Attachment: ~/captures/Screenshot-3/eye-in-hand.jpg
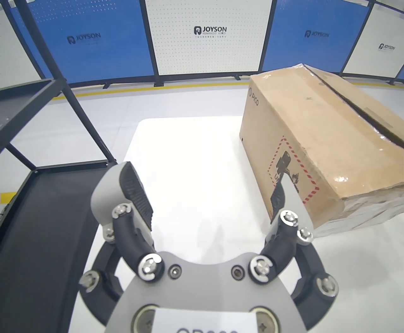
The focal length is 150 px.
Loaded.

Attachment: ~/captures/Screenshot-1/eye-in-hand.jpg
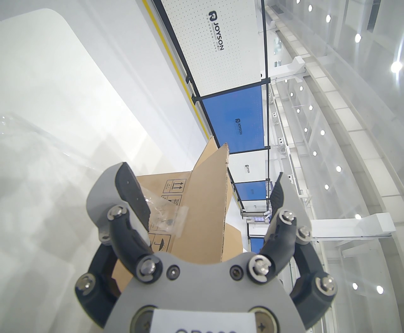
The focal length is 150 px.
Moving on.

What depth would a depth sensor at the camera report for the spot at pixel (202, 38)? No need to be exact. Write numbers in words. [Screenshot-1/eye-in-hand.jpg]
one hundred seventy-four centimetres
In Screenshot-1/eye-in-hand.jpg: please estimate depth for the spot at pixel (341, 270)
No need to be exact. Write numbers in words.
six hundred fifty-six centimetres
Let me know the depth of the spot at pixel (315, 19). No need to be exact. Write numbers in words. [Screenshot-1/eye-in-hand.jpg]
seven hundred twenty-one centimetres
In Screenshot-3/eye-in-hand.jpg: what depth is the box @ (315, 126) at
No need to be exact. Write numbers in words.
twenty centimetres
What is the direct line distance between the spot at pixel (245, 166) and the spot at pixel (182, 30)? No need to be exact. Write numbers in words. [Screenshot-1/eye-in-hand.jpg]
two hundred ninety-six centimetres
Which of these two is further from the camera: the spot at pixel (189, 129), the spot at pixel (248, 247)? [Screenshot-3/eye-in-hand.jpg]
the spot at pixel (189, 129)
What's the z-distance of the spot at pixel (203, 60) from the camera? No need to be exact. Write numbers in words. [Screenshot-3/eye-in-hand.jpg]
two hundred centimetres
